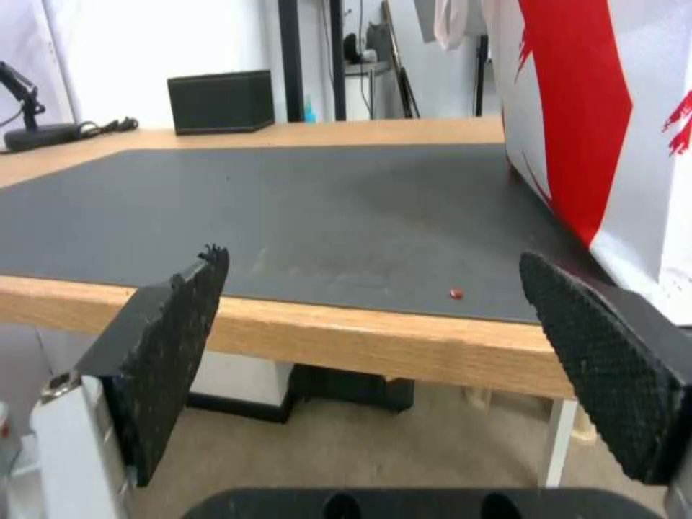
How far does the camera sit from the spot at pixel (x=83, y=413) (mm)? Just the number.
64
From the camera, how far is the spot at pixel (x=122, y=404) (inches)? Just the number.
2.8
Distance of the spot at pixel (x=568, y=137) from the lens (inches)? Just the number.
8.8
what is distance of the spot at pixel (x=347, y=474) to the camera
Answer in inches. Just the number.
40.9
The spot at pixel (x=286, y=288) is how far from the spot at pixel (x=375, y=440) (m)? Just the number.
0.974
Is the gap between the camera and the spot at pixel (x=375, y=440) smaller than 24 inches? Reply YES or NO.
NO
